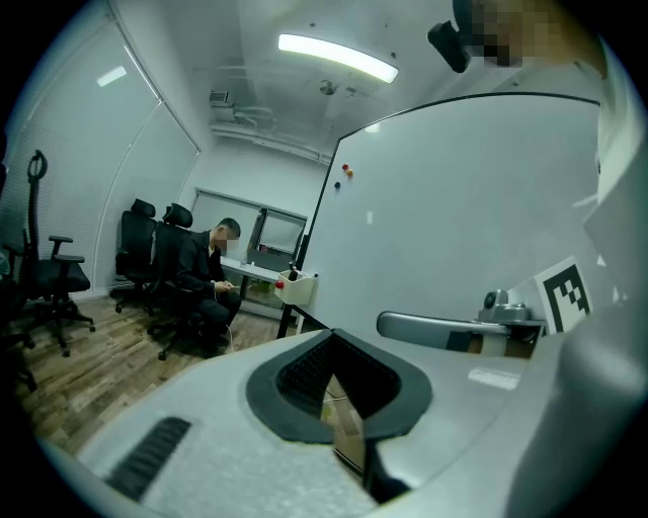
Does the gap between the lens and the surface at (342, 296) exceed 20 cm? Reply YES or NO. YES
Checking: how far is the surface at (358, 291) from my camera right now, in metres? 0.423 m
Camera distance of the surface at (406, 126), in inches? 16.6 in
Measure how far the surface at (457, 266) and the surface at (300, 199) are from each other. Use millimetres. 2537 mm
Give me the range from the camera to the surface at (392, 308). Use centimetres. 34.4 cm
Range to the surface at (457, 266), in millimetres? 261 mm
